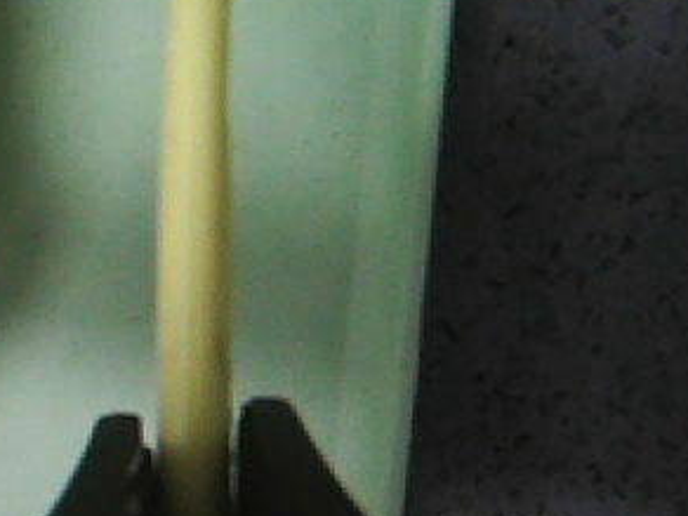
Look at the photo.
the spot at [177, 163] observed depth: 11.0cm
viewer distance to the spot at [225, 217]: 11.0cm
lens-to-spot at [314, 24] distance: 16.3cm
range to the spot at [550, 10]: 16.7cm
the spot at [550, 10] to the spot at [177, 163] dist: 7.7cm
